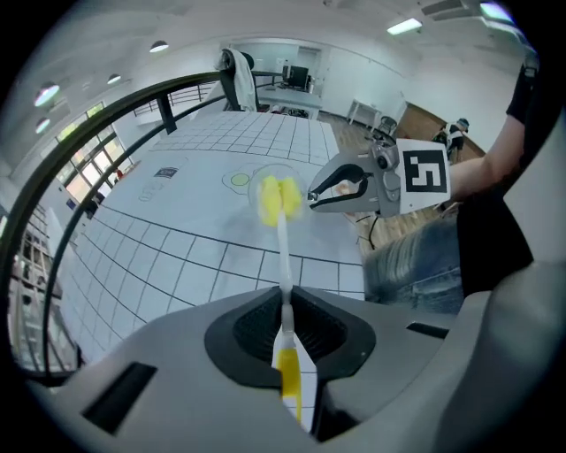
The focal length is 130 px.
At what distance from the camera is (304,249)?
0.791 feet

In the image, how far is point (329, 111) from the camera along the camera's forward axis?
308.8 cm

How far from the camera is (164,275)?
0.605 feet

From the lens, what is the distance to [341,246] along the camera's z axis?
251 millimetres

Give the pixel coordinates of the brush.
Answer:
(283, 252)

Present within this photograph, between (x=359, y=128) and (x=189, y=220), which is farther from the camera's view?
(x=359, y=128)

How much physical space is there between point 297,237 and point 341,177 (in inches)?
5.19

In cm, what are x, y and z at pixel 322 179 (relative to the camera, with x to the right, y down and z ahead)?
(5.8, -6.5, 19.0)

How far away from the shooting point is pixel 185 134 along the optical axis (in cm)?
44.4

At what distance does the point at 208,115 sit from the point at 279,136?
51.7 centimetres

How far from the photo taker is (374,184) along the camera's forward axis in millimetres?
161

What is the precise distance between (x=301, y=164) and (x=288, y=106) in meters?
1.152

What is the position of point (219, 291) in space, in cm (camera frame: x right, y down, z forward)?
(-10.2, 11.1, 18.9)

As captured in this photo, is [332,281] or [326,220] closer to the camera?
[332,281]

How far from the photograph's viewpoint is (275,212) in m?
0.161

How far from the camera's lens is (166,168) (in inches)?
12.63

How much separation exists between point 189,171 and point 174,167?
7.1 centimetres

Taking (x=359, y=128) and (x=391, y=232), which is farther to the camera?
(x=359, y=128)
